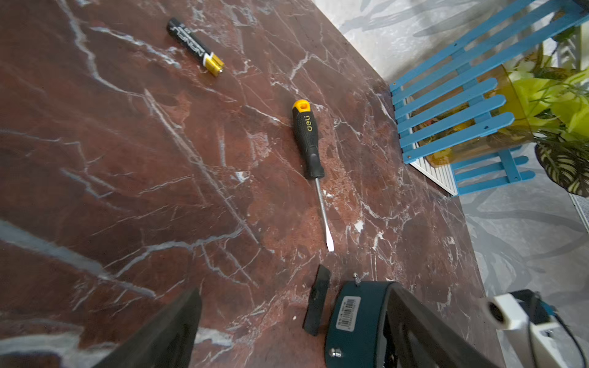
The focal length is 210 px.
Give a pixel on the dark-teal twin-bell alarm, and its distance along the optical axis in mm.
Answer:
(366, 337), 166 mm

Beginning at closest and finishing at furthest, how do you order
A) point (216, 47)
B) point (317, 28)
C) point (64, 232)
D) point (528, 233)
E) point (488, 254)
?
1. point (64, 232)
2. point (216, 47)
3. point (317, 28)
4. point (528, 233)
5. point (488, 254)

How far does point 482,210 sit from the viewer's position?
668 millimetres

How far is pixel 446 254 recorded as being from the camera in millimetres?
453

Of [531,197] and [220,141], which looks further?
[531,197]

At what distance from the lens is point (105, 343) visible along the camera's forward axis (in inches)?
4.19

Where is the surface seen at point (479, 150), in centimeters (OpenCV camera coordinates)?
(39.5, -6.5, 43.6)

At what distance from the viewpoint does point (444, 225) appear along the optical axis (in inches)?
19.66

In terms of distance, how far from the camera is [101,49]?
0.466 feet

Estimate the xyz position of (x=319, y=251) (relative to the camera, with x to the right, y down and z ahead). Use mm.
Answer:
(28, 68, 218)

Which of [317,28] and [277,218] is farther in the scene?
[317,28]

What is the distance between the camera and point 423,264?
1.207 feet

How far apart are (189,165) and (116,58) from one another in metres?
0.09

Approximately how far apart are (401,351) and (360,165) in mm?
262

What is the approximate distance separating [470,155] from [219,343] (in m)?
0.56

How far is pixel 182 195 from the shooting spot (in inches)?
5.87

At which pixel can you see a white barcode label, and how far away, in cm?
(348, 312), 19.0 cm

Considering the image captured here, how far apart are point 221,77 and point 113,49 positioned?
0.08 metres

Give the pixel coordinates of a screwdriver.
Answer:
(308,139)

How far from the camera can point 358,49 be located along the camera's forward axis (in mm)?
485

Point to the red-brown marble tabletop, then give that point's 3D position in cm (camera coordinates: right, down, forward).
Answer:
(127, 191), at (-10.4, 0.5, 12.9)
